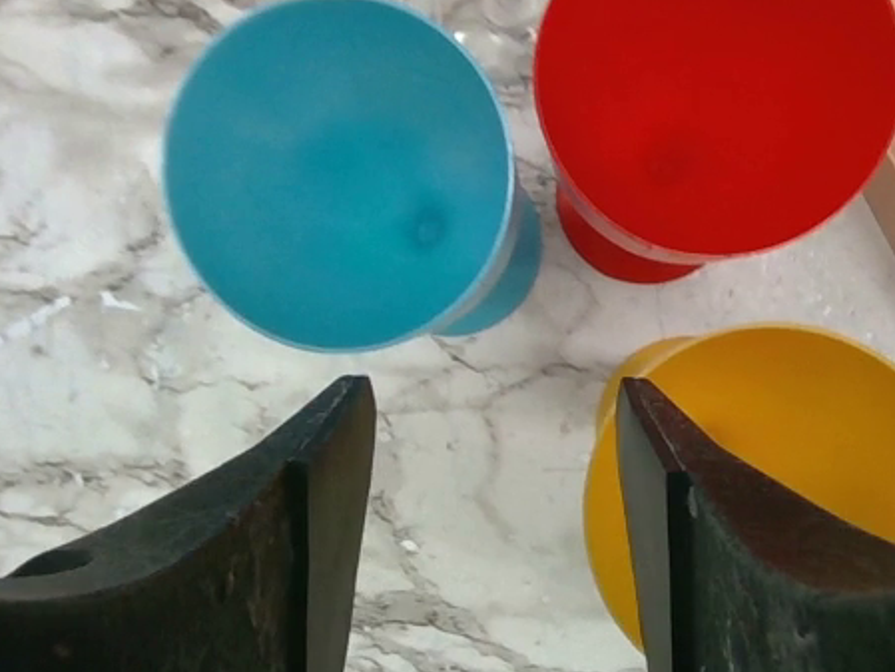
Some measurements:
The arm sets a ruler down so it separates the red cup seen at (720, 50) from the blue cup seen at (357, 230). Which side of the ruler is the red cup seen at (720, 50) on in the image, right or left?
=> right
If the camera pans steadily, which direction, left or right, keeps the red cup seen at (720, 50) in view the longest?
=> right
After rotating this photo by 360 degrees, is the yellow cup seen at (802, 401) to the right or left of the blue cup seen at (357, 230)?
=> right
